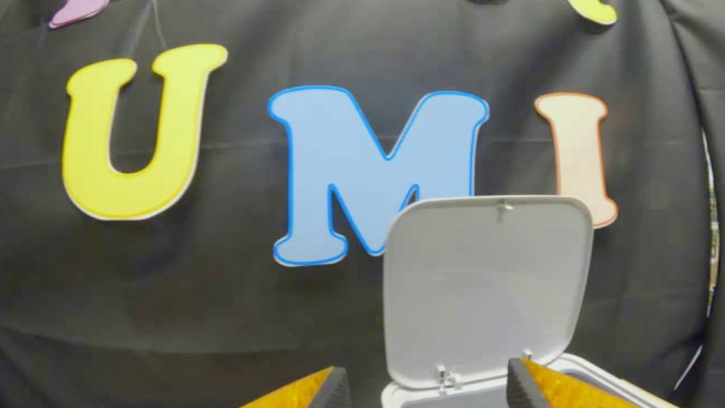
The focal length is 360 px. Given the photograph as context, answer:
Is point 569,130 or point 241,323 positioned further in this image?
point 569,130

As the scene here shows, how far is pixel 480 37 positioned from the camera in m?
0.635

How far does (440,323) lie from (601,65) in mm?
822

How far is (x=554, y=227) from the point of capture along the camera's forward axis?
0.290m

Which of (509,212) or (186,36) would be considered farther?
(186,36)

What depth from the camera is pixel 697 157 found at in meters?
0.700

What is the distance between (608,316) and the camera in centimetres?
63.8

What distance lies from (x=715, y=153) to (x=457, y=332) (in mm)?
1048

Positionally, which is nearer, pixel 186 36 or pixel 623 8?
pixel 186 36

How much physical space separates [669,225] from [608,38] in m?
0.605

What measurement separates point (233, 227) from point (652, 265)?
95.0 centimetres

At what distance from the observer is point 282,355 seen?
1.851 ft

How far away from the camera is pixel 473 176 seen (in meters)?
0.616

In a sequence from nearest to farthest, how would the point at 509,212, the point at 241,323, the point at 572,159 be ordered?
the point at 509,212
the point at 241,323
the point at 572,159

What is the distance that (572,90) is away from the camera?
25.81 inches

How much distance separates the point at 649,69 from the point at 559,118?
0.456 meters

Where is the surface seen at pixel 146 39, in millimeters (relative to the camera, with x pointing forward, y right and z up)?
(549, -454, 370)

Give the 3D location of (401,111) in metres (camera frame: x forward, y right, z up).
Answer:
(0.607, 0.066, 0.187)

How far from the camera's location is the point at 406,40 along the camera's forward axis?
61.6cm

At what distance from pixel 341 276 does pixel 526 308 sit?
1.117ft

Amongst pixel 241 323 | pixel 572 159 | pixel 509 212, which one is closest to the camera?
pixel 509 212

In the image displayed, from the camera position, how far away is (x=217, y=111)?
56.9 cm

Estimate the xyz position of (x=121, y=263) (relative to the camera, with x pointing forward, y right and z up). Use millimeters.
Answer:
(534, -449, -116)
